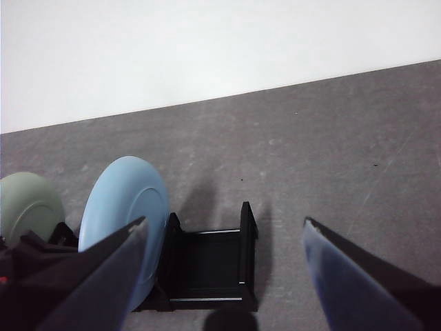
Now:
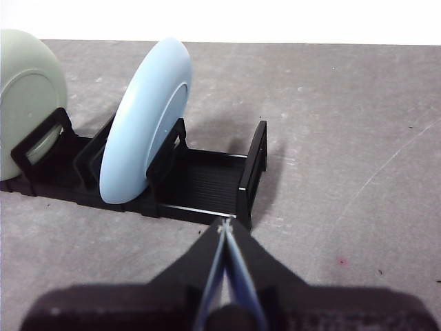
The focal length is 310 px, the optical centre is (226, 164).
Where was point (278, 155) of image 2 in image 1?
[266, 219]
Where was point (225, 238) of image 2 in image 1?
on the gripper
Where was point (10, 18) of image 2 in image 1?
out of view
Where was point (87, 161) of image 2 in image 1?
hidden
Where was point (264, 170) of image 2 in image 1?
[256, 238]
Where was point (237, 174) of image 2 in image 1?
[234, 248]
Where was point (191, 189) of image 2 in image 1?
[196, 274]
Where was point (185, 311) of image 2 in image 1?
on the gripper
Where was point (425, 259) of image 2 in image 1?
hidden
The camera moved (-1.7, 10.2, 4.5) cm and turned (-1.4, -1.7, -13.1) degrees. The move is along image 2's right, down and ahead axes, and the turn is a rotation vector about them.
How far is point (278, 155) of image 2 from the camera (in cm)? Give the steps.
Match in image 1: (266, 219)
Lens distortion: small
With the camera's turn undone = (266, 219) rotated by (1.4, 1.7, 13.1) degrees = (262, 220)
Shift in y = 220 - 155 = 65 px
Pixels from centre = 220 - 164 = 56 px
Depth = (focal length * move down - pixels from centre * move ahead) / shift = (310 * 10.2 - 56 * 4.5) / 65 = (3162 - 252) / 65 = 2910 / 65 = 44.8 cm
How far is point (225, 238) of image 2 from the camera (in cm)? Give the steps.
Match in image 1: it moves with the camera, so can't triangulate
Estimated depth: about 11.1 cm
